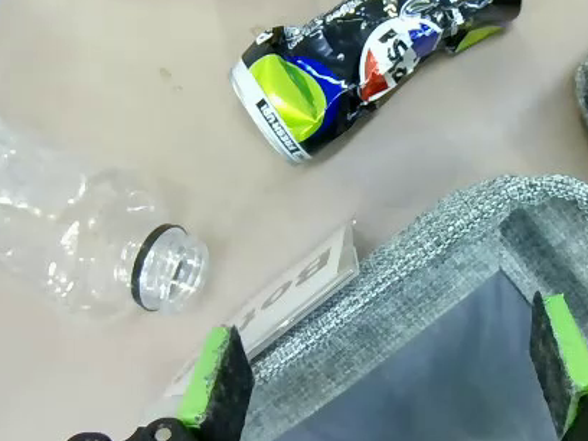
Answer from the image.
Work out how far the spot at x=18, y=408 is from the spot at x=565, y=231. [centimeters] 35 centimeters
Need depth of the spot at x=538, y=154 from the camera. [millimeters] 229 millimeters
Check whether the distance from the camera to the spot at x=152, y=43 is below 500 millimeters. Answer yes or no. yes
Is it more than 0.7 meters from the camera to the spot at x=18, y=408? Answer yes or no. no
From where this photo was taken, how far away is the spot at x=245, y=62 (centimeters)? 22 centimeters
